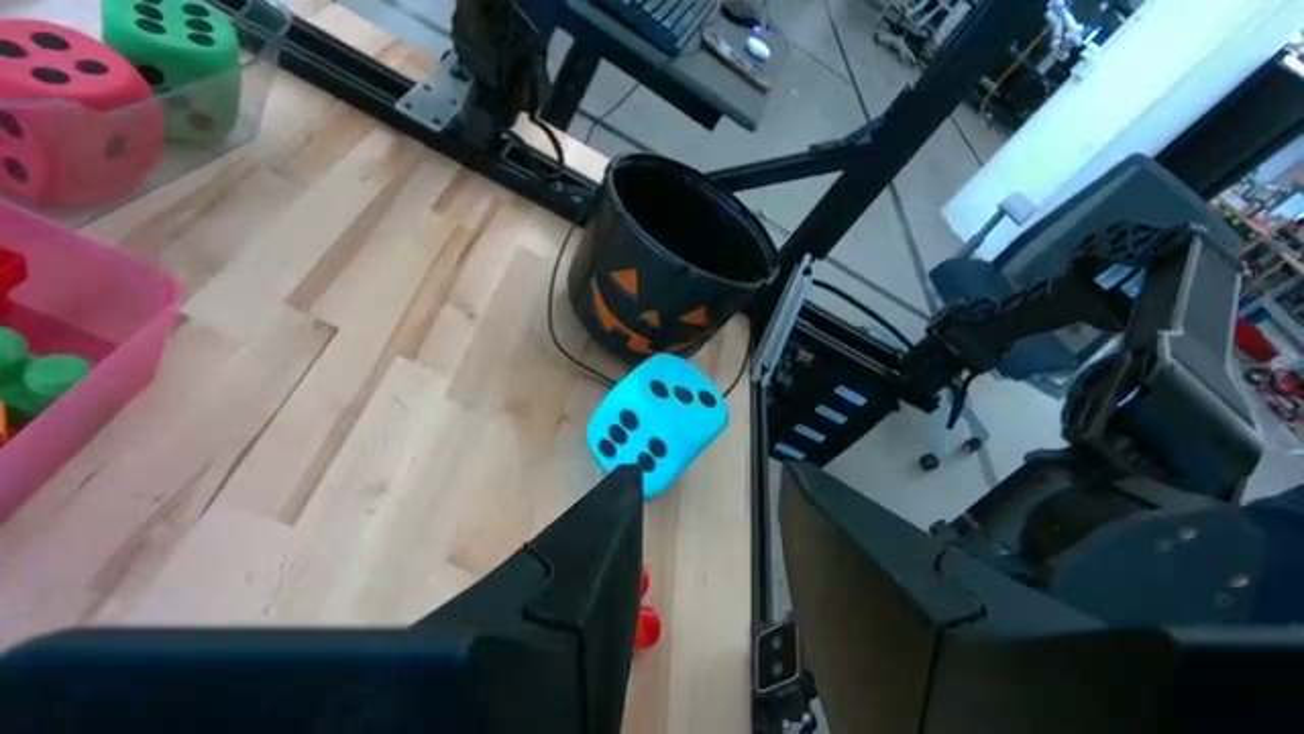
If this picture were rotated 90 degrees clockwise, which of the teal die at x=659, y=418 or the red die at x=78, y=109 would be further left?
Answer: the teal die
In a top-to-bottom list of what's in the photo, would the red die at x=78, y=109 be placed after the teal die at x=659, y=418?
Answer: no
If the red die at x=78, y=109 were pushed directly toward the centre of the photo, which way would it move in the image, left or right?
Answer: right
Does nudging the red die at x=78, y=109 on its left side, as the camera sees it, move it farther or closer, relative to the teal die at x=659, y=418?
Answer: closer
